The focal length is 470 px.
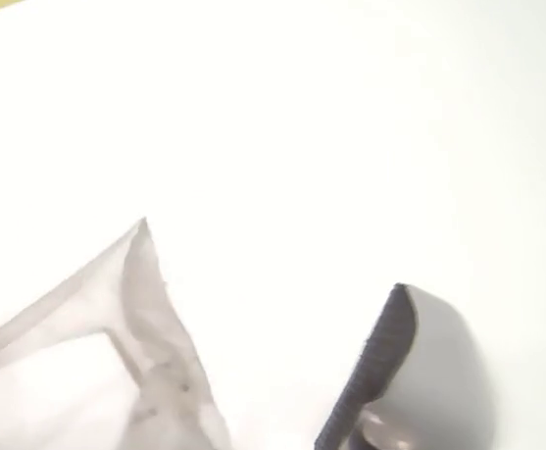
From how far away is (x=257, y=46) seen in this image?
15.43 inches

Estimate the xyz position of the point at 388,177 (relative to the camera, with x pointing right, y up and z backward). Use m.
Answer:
(0.066, 0.026, -0.321)

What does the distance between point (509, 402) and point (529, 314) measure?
0.162 feet

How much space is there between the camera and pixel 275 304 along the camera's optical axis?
0.27 metres

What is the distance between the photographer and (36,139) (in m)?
0.34

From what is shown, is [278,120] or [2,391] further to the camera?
[278,120]

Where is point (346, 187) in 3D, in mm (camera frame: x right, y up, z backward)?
(42, 21, -316)

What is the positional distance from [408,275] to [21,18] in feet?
1.31

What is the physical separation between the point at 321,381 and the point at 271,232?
94 mm

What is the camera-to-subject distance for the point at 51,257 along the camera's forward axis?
0.918ft

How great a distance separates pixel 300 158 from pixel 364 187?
4.4 centimetres

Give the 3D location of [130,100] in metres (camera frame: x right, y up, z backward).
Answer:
(-0.106, 0.094, -0.360)

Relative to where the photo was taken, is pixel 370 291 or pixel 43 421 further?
pixel 370 291

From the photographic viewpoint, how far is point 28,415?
0.22 m

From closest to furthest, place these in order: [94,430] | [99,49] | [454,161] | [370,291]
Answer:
1. [94,430]
2. [370,291]
3. [454,161]
4. [99,49]

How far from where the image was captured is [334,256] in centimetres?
28.8

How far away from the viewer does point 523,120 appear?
0.35m

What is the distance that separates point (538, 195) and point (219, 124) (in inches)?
7.66

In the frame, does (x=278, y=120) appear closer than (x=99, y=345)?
No

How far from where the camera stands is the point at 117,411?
22.7 cm

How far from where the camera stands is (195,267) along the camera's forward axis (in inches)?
11.02

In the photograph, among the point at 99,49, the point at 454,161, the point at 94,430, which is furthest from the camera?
the point at 99,49

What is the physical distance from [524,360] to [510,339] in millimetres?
12
